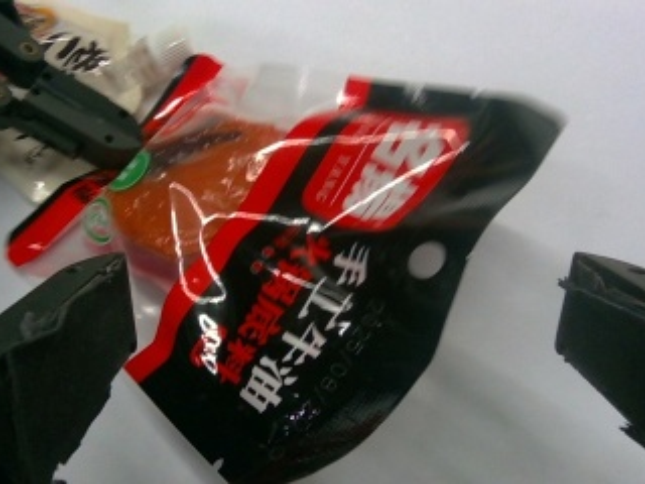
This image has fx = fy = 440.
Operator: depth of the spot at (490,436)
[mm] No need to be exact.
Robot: 125
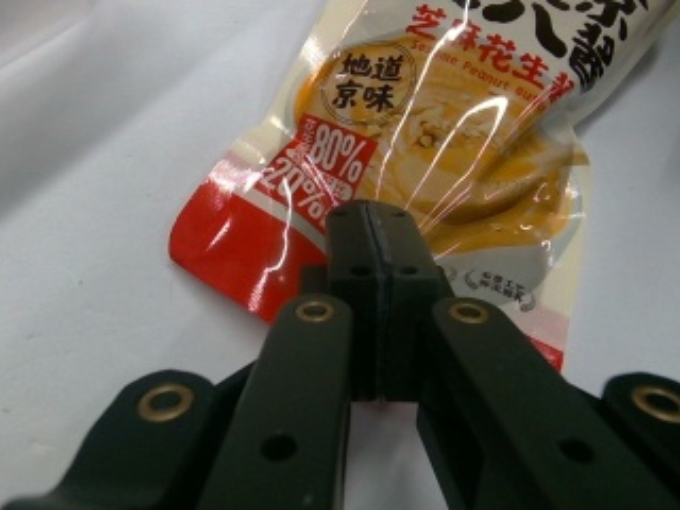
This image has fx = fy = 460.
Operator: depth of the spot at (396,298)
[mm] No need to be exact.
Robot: 74
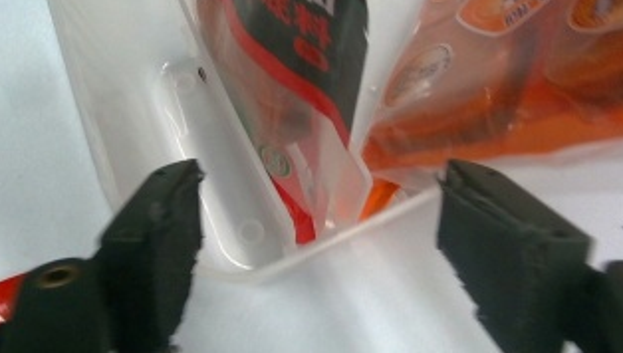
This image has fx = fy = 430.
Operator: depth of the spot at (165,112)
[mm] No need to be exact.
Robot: 215
